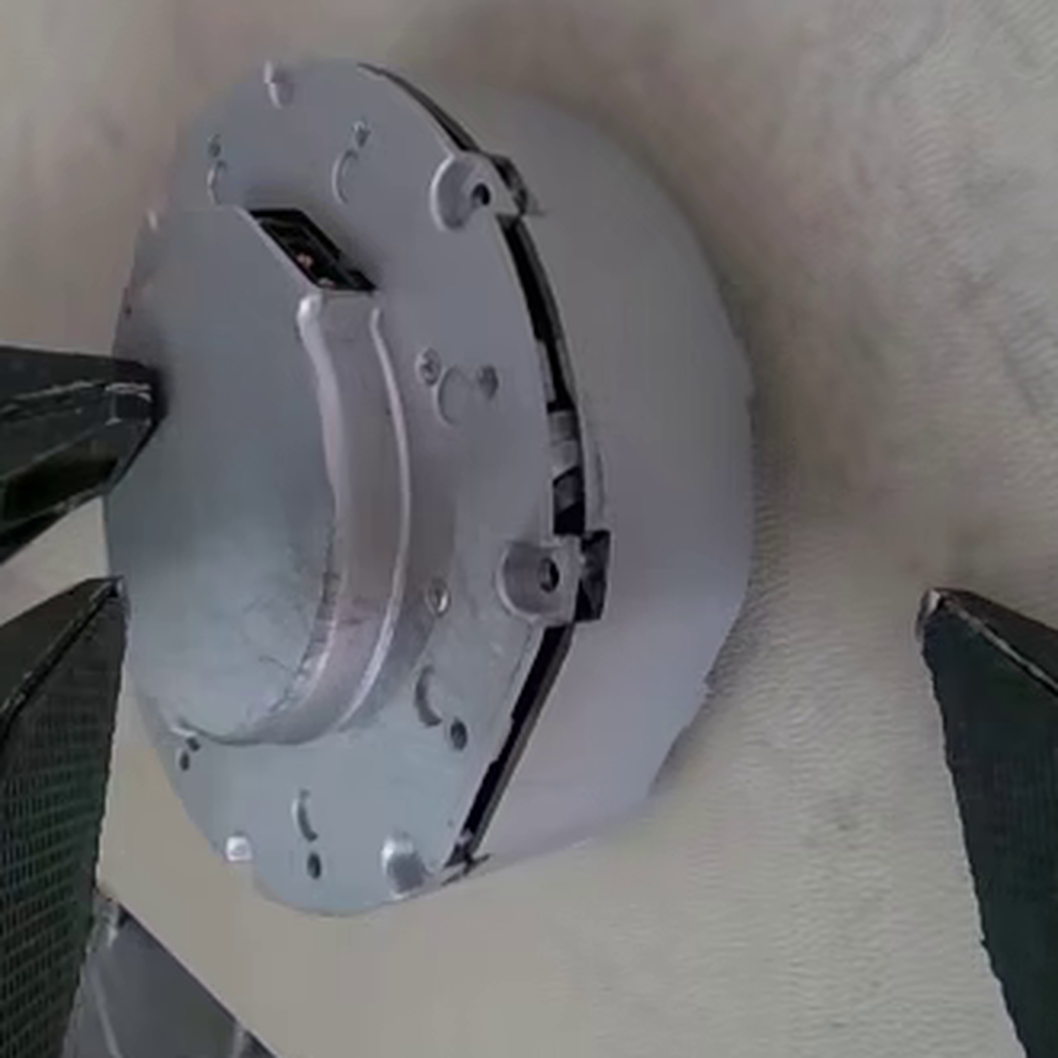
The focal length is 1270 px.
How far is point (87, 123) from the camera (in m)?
0.251
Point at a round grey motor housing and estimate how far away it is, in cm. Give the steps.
Location: (656, 474)
Edge pixels: (428, 94), (428, 893)
Size in the image = 893 - 94 = 799 px
Actual size ≈ 7.4 cm
Distance from the camera = focal length * actual size / size in the image = 1270 * 7.4 / 799 = 11.8 cm
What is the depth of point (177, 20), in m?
0.221
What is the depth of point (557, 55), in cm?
15.1
